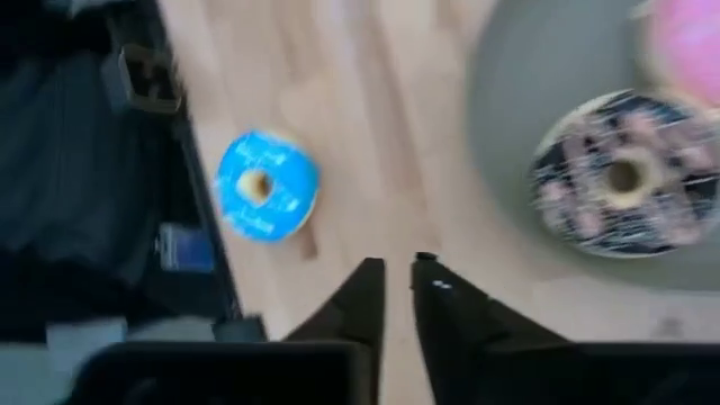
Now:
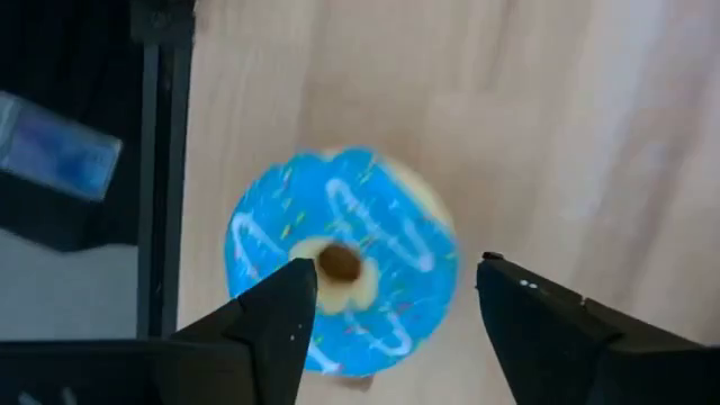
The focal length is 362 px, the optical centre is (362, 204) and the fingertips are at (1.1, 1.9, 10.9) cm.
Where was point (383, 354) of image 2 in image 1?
[286, 213]
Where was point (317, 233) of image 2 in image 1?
[244, 168]
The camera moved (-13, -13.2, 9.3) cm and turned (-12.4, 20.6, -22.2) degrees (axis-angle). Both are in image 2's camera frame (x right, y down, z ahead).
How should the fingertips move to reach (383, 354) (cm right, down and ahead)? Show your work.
Match in image 1: (286, 213)
Lens distortion: small
Corrected for the turn = (286, 213) rotated by (12.4, -20.6, 22.2) degrees = (150, 66)
Shift in y = 66 − 354 = -288 px
Pixels from centre = 66 − 204 = -138 px
Depth = (focal length × move down − pixels from centre × move ahead) ÷ shift = (362 × (-13.2) − (-138) × 9.3) ÷ (-288) = (-4778.4 − (-1283.4)) ÷ (-288) = -3495 ÷ (-288) = 12.1 cm
Right of the camera = (x − centre x) × depth ÷ focal length = (383 − 362) × 12.1 ÷ 362 = 0.7 cm
Down from the camera = (y − centre y) × depth ÷ focal length = (354 − 204) × 12.1 ÷ 362 = 5.0 cm
Offset = (right, down, depth) − fingertips = (0.7, 5.0, 12.1) − (1.1, 1.9, 10.9) = (-0.4, 3.1, 1.2) cm
Would the fingertips close on that exact spot? no
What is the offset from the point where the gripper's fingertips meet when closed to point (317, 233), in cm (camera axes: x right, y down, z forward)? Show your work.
Match in image 1: (244, 168)
Lens distortion: small
Corrected for the turn = (244, 168) rotated by (12.4, -20.6, 22.2) degrees = (110, -15)
Shift in y = -15 − 233 = -248 px
Pixels from centre = -15 − 204 = -219 px
Depth = (focal length × move down − pixels from centre × move ahead) ÷ shift = (362 × (-13.2) − (-219) × 9.3) ÷ (-248) = (-4778.4 − (-2036.7)) ÷ (-248) = -2741.7 ÷ (-248) = 11.1 cm
Right of the camera = (x − centre x) × depth ÷ focal length = (317 − 362) × 11.1 ÷ 362 = -1.4 cm
Down from the camera = (y − centre y) × depth ÷ focal length = (233 − 204) × 11.1 ÷ 362 = 0.9 cm
Offset = (right, down, depth) − fingertips = (-1.4, 0.9, 11.1) − (1.1, 1.9, 10.9) = (-2.5, -1.0, 0.2) cm
Would the fingertips close on that exact spot? maybe
